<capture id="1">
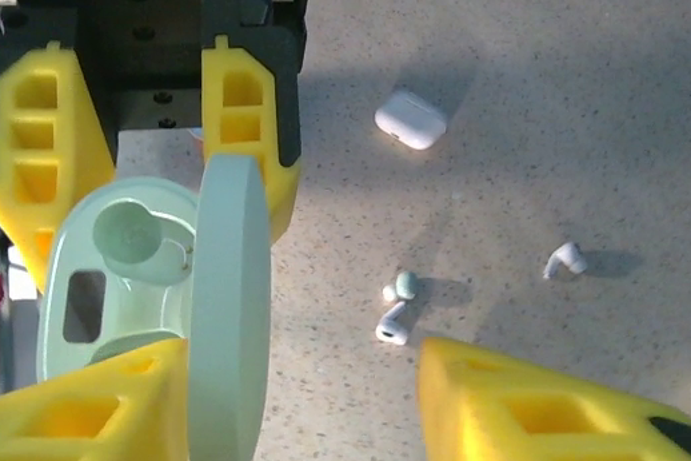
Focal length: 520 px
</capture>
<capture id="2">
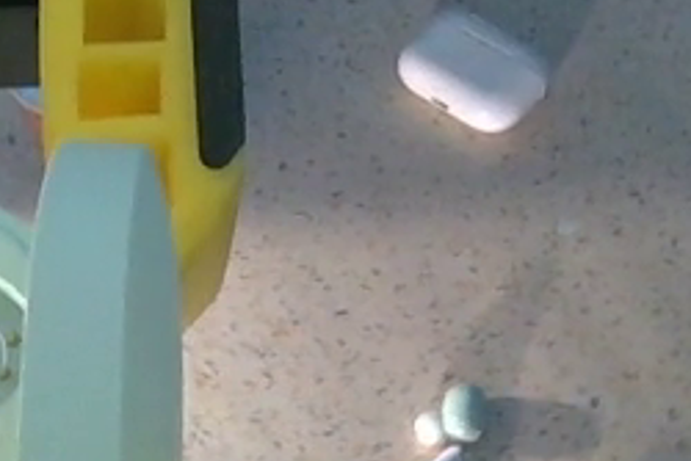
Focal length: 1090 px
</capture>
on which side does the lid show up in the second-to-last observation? Left
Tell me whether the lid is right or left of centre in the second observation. Left
